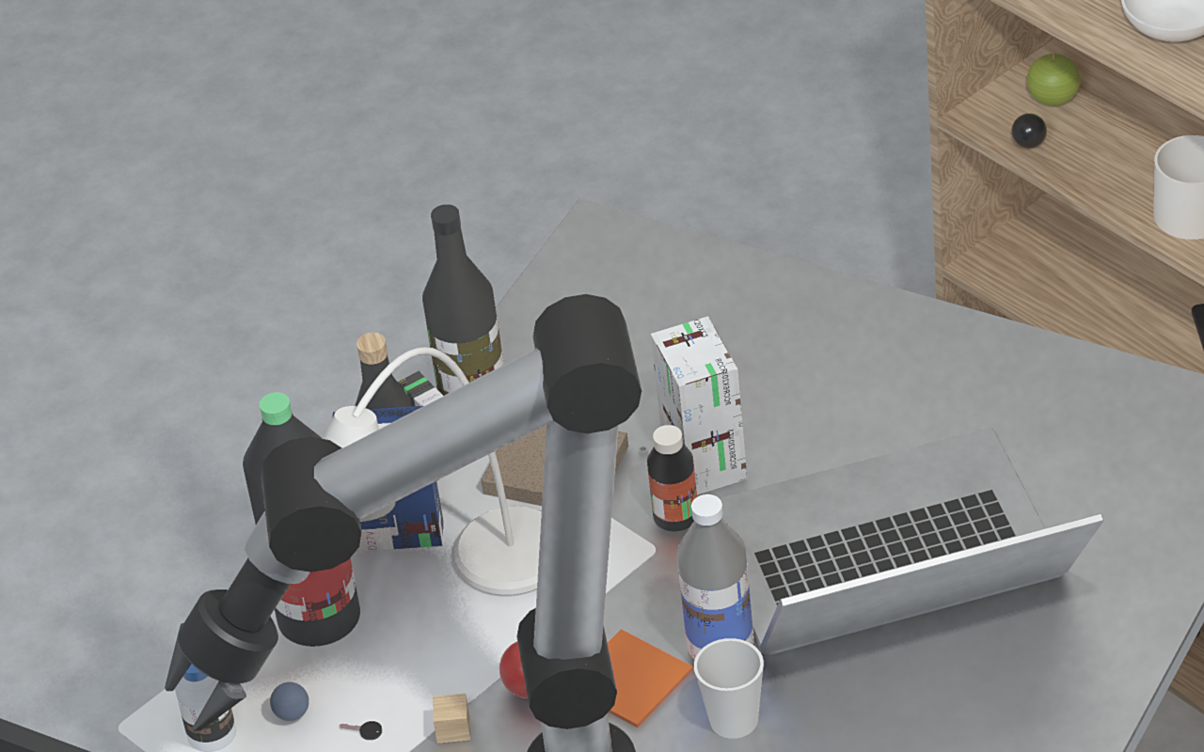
Input: Need depth of the cup at (730, 685) from the camera. (in feet)
Output: Close to 12.3 ft.
Input: Along the viewing direction, how far away is the bottle at (459, 307) (feet)?
Output: 12.9 ft or so.
Input: Need to know the nearer one: the spot at pixel (512, 461) or the spot at pixel (277, 560).
Output: The closer one is the spot at pixel (277, 560).
Input: How far is the cup at (730, 685) located from the bottle at (459, 307) (feet)?
Output: Around 1.7 ft, point to point.
Input: What's the distance from my viewpoint to the laptop at (891, 533) (feet)?
Output: Depth: 12.8 ft.
Input: From the camera's point of view, which is nearer: the spot at pixel (495, 560) or the spot at pixel (513, 136)?
Output: The spot at pixel (495, 560) is in front.
